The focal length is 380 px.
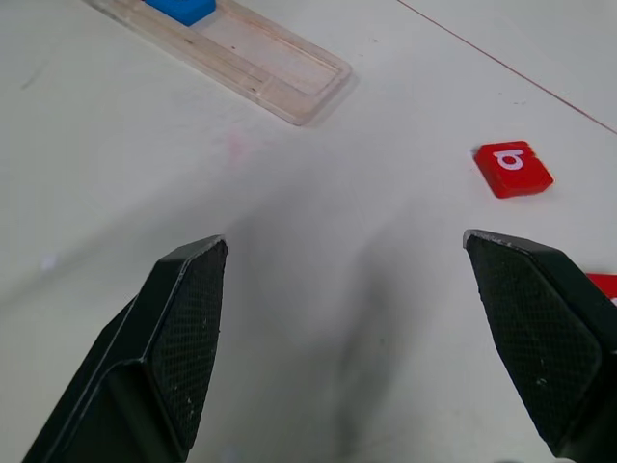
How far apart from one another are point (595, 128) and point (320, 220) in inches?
7.24

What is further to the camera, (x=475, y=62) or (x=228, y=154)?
(x=475, y=62)

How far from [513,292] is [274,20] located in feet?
0.678

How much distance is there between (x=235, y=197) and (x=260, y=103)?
5.7 centimetres

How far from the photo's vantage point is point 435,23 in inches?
9.95

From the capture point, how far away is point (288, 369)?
0.419 ft

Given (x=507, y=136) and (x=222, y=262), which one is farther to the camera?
(x=507, y=136)

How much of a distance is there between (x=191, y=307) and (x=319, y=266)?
81 mm

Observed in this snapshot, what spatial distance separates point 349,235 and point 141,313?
106 mm

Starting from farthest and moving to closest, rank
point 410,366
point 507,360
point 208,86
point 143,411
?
point 208,86, point 410,366, point 507,360, point 143,411

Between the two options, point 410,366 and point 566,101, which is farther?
point 566,101

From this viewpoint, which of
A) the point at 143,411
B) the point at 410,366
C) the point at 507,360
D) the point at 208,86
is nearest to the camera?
the point at 143,411

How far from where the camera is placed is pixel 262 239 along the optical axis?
0.152m

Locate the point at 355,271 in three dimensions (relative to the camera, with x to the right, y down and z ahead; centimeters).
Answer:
(2.0, 1.6, 15.0)

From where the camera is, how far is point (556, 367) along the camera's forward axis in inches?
2.63

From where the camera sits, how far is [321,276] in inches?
5.80

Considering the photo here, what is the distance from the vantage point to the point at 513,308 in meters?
0.079

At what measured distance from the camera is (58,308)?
0.421ft

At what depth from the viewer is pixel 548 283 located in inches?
2.71

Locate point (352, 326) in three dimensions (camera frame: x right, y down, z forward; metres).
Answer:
(0.018, 0.035, 0.139)

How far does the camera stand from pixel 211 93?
0.623 feet

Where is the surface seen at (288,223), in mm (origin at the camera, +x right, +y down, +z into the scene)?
(-6, -4, 158)
